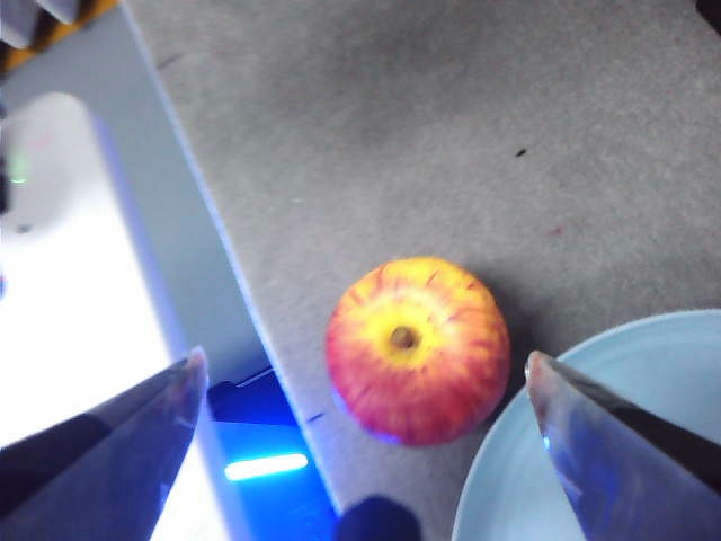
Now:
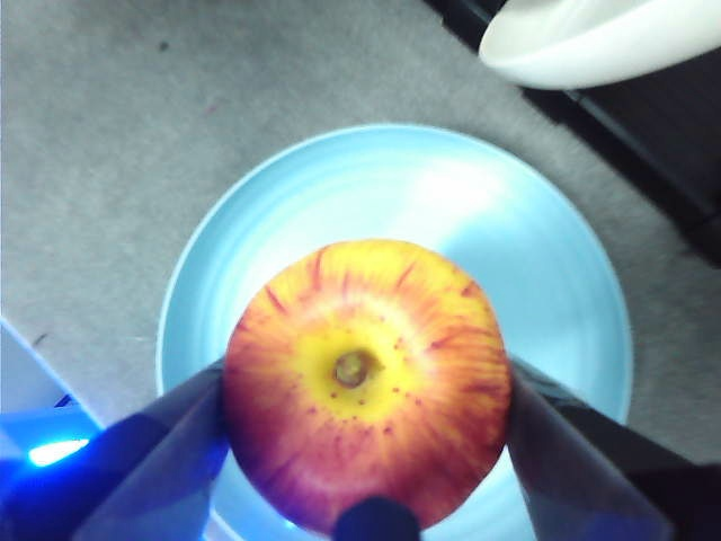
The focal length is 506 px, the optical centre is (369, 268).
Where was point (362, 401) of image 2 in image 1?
moved
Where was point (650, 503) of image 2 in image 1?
on the gripper
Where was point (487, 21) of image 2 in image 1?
out of view
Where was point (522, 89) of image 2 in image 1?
out of view
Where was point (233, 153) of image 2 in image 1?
[574, 285]
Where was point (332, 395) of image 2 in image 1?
moved
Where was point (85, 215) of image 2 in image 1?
hidden
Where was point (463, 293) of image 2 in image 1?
moved
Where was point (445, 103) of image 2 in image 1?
out of view
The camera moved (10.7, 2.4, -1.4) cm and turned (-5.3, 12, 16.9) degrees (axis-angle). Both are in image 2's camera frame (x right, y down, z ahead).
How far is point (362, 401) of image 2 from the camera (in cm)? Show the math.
Same point in image 1: it moved, so can't triangulate
Depth by eye ≈ 10.8 cm
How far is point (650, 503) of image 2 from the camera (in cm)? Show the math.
Same point in image 1: it moves with the camera, so can't triangulate
Depth by eye ≈ 8.0 cm
